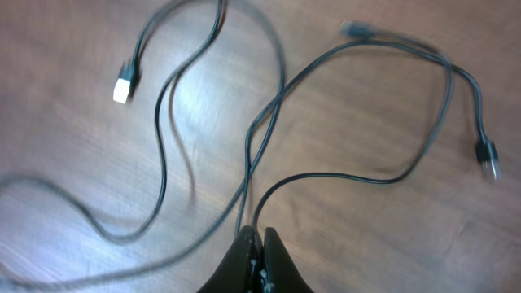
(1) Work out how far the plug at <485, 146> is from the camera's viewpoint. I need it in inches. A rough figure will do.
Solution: 9
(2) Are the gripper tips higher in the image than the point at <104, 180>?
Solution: no
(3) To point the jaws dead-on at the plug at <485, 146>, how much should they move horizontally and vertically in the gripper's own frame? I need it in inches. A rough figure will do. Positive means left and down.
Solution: [-7, 1]
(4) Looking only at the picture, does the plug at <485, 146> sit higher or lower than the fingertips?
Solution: higher
